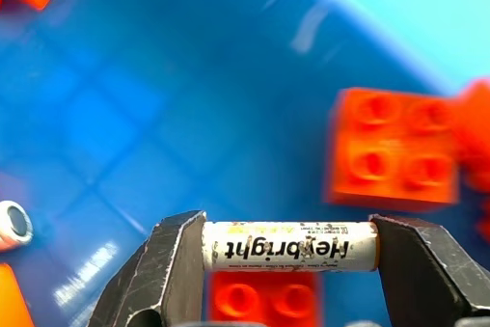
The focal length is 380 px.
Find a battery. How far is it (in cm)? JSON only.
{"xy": [234, 246], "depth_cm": 10.4}
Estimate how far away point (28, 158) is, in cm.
12.3
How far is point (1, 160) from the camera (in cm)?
12.2
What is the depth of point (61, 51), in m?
0.128
